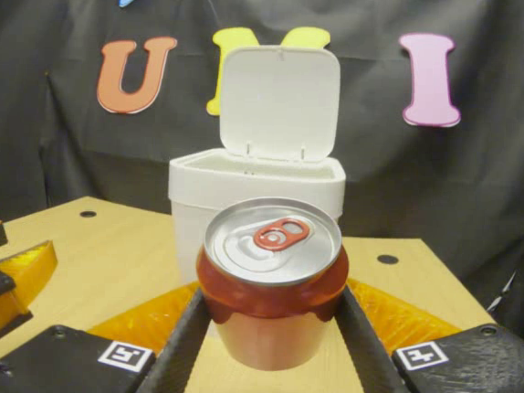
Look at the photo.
Tell me how wide the lid located at (282, 79) is. Measure in mm.
I'd say 189 millimetres.

How far are the red pop can located at (274, 261) and the lid located at (282, 79) from each other, in mm?
They're about 387 millimetres apart.

